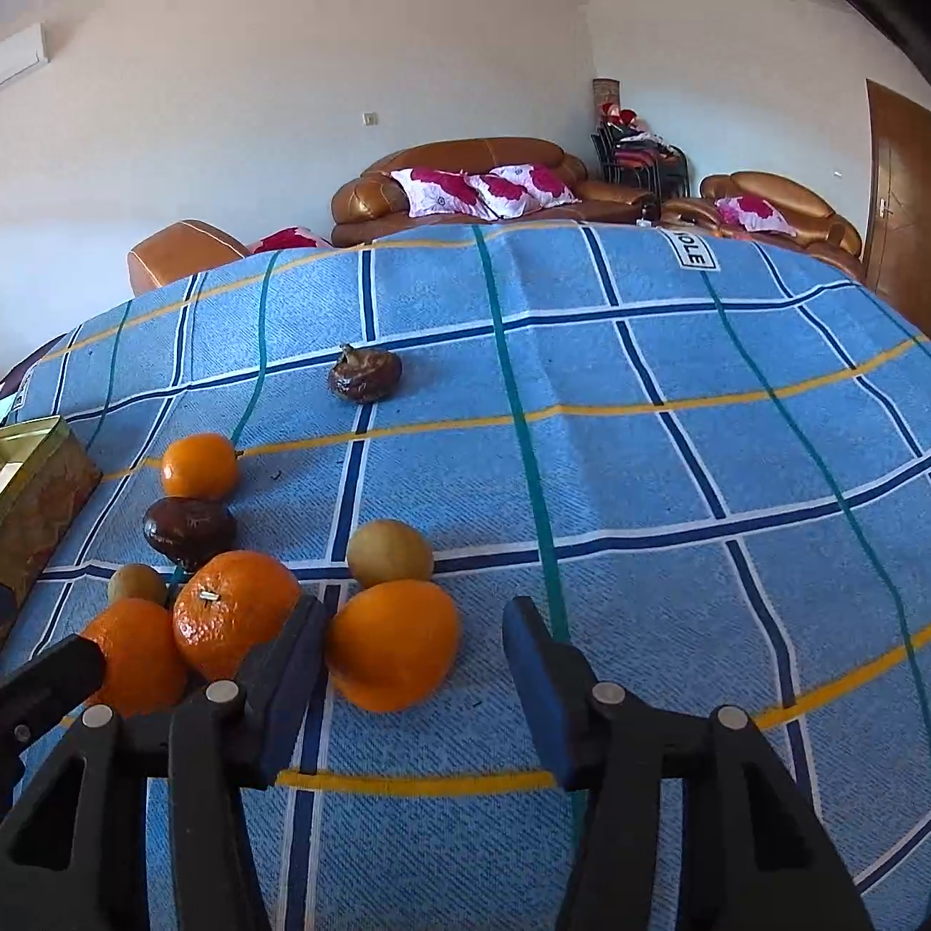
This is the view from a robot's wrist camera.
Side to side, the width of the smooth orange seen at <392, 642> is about four centimetres.
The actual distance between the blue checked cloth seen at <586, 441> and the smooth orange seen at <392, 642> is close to thirteen centimetres.
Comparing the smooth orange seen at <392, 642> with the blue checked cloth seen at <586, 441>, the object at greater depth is the blue checked cloth.
